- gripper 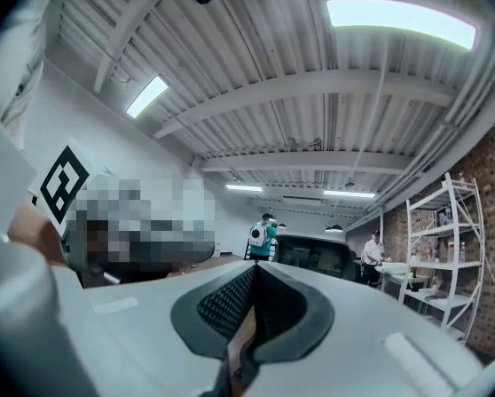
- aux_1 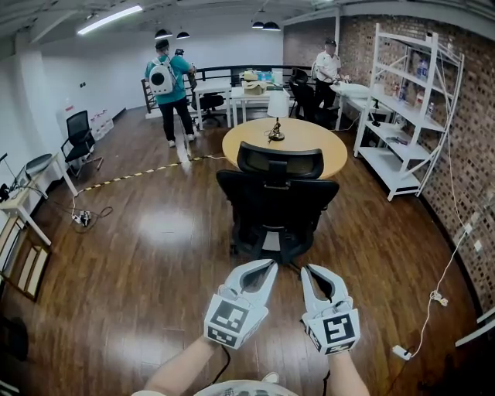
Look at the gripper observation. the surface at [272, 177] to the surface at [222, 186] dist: 2.0m
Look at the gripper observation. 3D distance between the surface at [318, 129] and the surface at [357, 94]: 0.9m
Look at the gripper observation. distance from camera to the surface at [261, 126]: 2.3m
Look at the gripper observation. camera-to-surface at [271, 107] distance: 1.8m
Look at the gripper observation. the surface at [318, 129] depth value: 2.0m
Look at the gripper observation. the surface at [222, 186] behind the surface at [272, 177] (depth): 0.8m
